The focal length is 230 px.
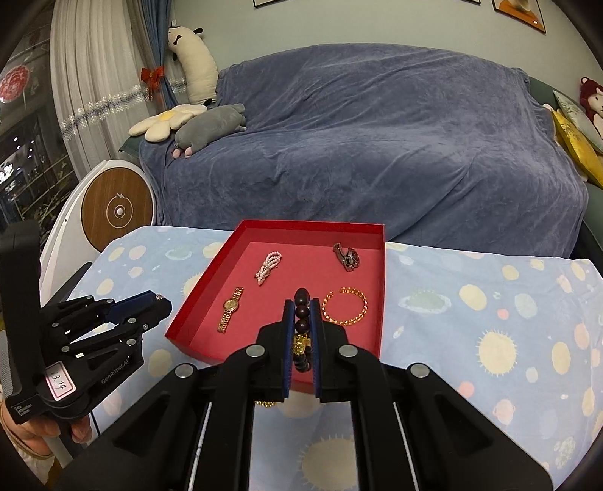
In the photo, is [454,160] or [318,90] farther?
[318,90]

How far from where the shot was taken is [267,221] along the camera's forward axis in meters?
0.387

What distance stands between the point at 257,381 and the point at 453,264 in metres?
0.351

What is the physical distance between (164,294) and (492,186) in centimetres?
96.4

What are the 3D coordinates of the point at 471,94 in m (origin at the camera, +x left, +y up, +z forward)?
(-0.869, 0.766, 0.758)

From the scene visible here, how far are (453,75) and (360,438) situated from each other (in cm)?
141.4

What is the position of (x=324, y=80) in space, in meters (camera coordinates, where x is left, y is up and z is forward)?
(-0.121, 0.842, 0.977)

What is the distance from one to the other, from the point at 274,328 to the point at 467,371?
24.4 centimetres

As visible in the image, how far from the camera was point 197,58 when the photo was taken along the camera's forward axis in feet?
3.998

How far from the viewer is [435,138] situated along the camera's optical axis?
736 millimetres

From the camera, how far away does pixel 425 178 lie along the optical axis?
0.667m

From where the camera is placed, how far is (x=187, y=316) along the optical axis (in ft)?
0.894

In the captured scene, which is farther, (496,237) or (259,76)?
(259,76)

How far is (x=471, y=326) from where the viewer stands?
8.97 inches

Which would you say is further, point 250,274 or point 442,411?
point 250,274

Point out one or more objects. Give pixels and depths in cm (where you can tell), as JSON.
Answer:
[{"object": "gold watch", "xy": [228, 310], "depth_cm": 30.4}, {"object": "silver watch", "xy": [348, 256], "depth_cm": 34.5}, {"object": "dark bead bracelet", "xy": [301, 311]}, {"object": "gold chain", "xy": [266, 403]}, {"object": "pearl bracelet", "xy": [268, 266]}, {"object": "gold bangle", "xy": [344, 306]}]

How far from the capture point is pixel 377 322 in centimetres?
24.9

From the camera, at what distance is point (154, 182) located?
1073 millimetres
